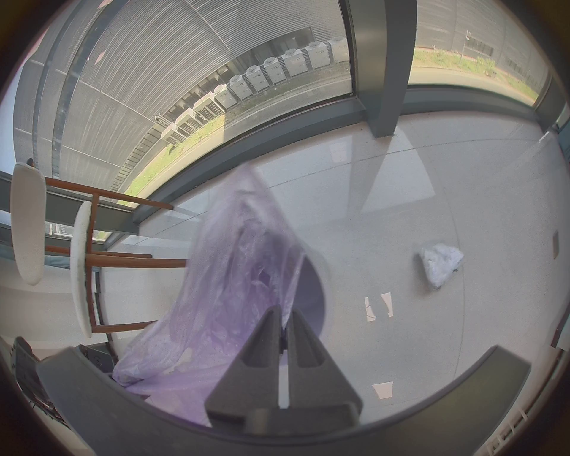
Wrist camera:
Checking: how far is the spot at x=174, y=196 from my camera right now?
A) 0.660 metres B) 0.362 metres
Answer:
A
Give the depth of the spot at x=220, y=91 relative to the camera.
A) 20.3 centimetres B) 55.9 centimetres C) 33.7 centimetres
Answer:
C
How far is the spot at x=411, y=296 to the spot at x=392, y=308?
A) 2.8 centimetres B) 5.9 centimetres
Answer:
B
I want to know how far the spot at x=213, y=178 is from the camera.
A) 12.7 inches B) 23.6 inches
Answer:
B
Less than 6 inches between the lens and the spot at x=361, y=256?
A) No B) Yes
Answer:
A
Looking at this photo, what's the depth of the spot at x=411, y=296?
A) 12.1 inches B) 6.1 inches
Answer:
A
